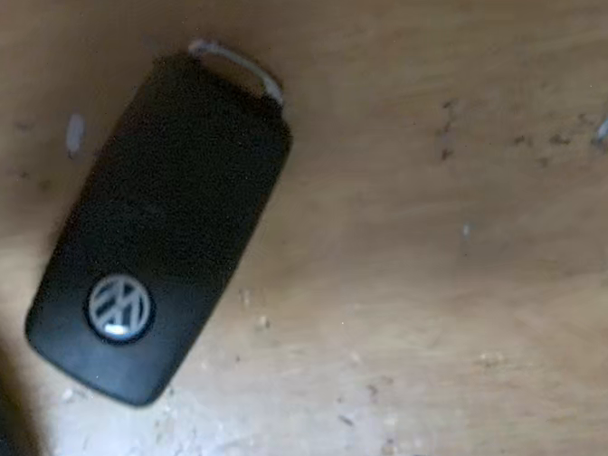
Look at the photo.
What's the difference between how far the surface at (490, 324) is and how far the surface at (99, 307) is from the camera?
Options: 0.02 meters | 0.04 meters | 0.06 meters
0.04 meters
From the camera, how far is the surface at (176, 143)?
Options: 0.11 meters | 0.18 meters
0.11 meters
Estimate the distance that separates the surface at (99, 307) and the surface at (490, 324).
Options: 0.06 meters | 0.04 meters | 0.13 meters | 0.08 meters
0.08 meters
How far is the surface at (241, 146) from me, looking through this camera?
Options: 0.07 meters | 0.03 meters | 0.05 meters | 0.11 meters
0.11 meters
